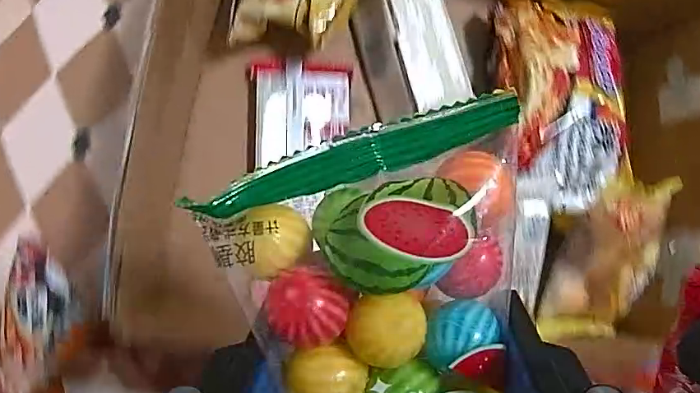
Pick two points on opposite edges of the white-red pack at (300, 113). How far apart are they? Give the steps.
Real size ≈ 5.5 cm
Endpoints: (254, 114), (351, 113)
Size in pixels = √((351 − 254)² + (114 − 113)²) = 97 px
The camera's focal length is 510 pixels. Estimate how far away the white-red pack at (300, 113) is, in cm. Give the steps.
Distance from the camera = focal length × real size ÷ size in pixels = 510 × 5.5 ÷ 97 = 28.9 cm
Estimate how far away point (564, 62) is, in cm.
30.7
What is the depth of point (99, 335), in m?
0.25
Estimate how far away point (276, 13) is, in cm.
25.7
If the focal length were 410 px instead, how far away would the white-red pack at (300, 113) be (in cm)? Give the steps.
Distance from the camera = focal length × real size ÷ size in pixels = 410 × 5.5 ÷ 97 = 23.2 cm
